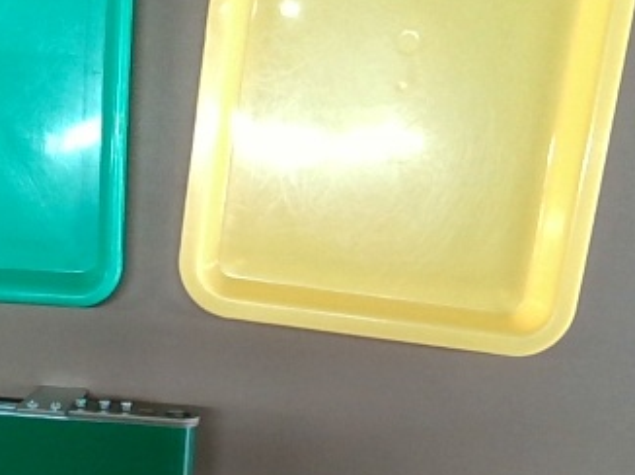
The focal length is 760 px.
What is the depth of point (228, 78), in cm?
49.2
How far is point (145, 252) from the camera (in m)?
0.526
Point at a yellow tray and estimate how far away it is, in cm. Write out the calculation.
Location: (423, 4)
Endpoints: (205, 54), (614, 106)
Size in pixels = √((614 − 205)² + (106 − 54)²) = 412 px
True size ≈ 26.4 cm
Distance = focal length × true size ÷ size in pixels = 760 × 26.4 ÷ 412 = 48.7 cm
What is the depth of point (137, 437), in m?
0.474
